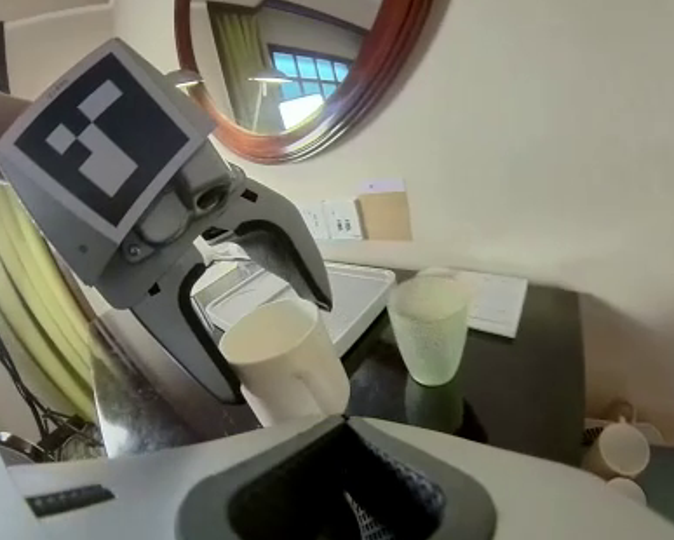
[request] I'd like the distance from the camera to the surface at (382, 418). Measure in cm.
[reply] 23.6 centimeters
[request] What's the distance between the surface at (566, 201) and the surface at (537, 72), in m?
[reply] 0.174 meters
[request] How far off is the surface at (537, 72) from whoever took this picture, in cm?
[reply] 23.4 centimeters
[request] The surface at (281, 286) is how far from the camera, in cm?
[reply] 51.3 centimeters
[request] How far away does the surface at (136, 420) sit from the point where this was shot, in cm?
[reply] 29.2 centimeters
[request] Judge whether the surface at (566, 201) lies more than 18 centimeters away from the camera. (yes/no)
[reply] yes
